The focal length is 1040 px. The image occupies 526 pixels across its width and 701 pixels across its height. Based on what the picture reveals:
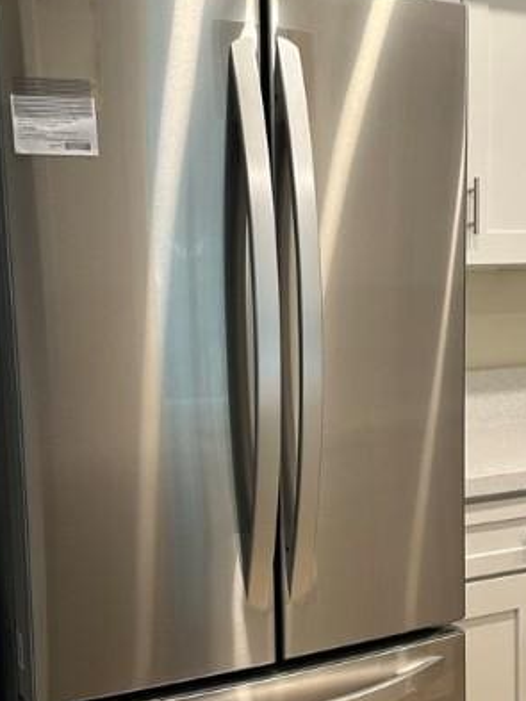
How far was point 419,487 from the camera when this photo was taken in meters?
1.76

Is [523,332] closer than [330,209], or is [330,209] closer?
[330,209]

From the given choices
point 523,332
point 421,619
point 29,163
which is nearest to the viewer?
point 29,163

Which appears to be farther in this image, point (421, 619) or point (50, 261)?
point (421, 619)

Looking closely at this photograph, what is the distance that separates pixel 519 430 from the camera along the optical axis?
284 centimetres

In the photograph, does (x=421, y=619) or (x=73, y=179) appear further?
(x=421, y=619)

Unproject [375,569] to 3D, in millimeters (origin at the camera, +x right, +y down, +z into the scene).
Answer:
(190, 370, 1724)

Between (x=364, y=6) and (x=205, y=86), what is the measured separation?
309 millimetres

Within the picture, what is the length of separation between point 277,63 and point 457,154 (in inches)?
14.7

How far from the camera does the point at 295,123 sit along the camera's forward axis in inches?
62.5

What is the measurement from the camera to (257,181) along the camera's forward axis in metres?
1.55

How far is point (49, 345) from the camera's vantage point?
1.47 meters

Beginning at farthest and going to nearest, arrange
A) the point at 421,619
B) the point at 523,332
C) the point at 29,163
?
the point at 523,332
the point at 421,619
the point at 29,163

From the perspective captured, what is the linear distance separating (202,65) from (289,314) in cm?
38

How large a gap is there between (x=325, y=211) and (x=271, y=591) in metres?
0.60

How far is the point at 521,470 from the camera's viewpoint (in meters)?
2.22

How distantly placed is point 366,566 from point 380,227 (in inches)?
22.1

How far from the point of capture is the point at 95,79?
1483 millimetres

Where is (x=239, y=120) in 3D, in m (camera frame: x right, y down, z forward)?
(-0.03, -0.34, 1.56)

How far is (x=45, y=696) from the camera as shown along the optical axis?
4.89ft

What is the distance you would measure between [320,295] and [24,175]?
0.47 m

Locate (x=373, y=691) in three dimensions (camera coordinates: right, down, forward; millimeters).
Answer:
(186, 574, 1707)

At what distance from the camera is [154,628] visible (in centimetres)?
154
